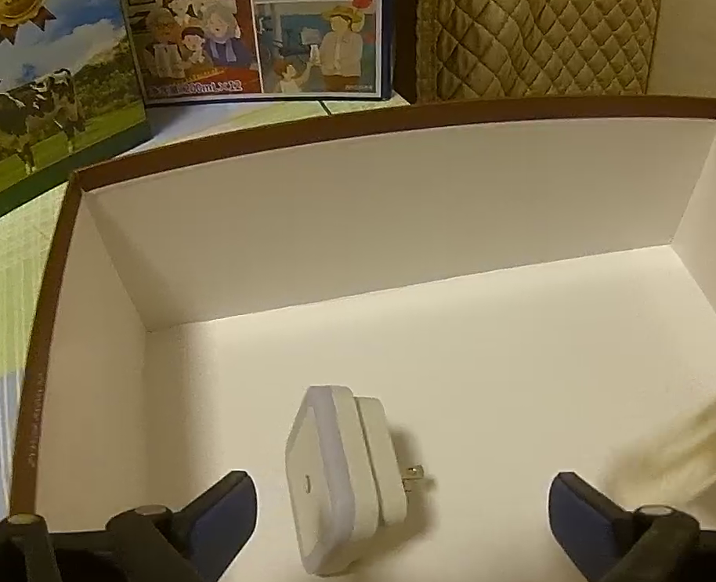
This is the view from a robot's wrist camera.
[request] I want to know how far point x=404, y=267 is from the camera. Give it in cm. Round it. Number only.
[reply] 32
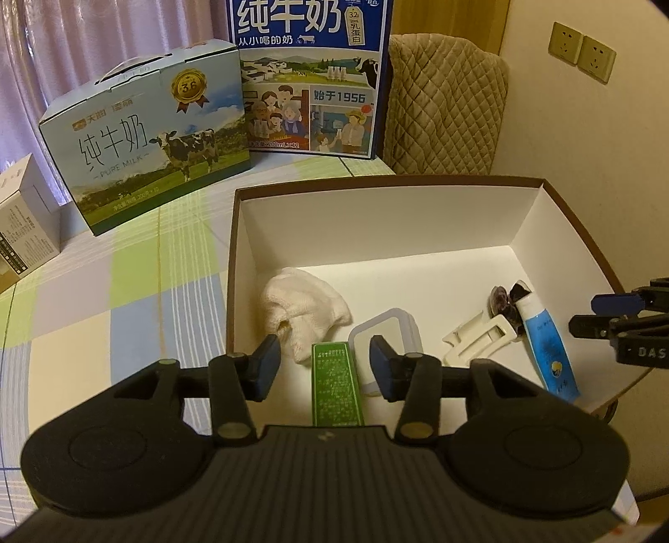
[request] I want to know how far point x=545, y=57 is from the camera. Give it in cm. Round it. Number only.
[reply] 48
